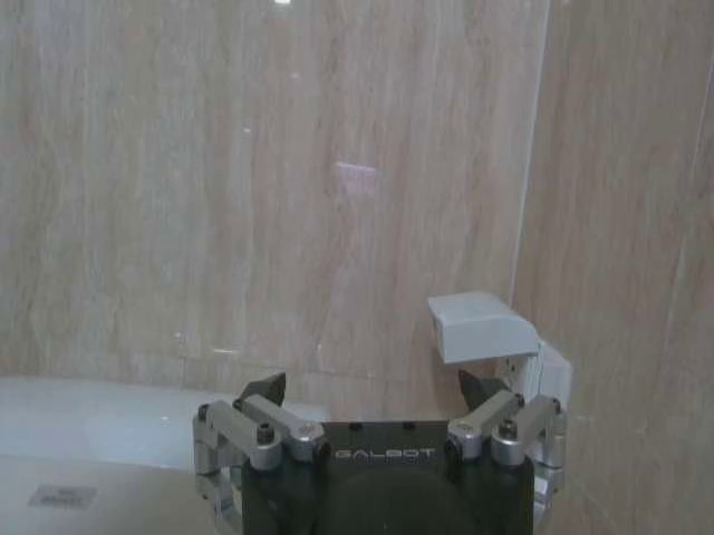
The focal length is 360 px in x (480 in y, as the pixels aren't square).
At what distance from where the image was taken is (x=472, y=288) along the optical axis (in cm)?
53.0

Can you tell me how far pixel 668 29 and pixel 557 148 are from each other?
15.3cm

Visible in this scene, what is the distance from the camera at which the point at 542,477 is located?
15.6 cm

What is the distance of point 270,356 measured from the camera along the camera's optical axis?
0.52 m

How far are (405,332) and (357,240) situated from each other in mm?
125

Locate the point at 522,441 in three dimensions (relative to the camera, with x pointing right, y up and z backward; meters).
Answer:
(0.059, -0.046, -0.128)

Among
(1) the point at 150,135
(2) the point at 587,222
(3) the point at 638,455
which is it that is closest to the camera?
(3) the point at 638,455

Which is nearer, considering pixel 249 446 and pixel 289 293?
pixel 249 446

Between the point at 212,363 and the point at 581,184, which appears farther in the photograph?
the point at 212,363

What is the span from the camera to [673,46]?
1.020ft

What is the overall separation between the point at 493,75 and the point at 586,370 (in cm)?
32.5

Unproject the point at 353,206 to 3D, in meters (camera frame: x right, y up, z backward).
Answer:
(-0.009, 0.070, -0.511)

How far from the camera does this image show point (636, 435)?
312mm

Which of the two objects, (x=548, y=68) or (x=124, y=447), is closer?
(x=124, y=447)

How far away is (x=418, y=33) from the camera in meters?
0.50

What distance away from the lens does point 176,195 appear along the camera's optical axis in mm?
494

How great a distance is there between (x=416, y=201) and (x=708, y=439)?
355 mm

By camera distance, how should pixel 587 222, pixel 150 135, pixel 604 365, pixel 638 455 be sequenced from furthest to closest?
pixel 150 135
pixel 587 222
pixel 604 365
pixel 638 455

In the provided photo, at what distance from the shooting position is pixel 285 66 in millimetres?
490

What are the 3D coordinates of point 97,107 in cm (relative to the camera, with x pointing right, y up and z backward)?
(-35.4, 16.7, -47.9)

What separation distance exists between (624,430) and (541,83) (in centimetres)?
36.6

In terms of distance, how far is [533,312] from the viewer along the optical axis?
1.584ft

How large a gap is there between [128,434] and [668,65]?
56.0 centimetres
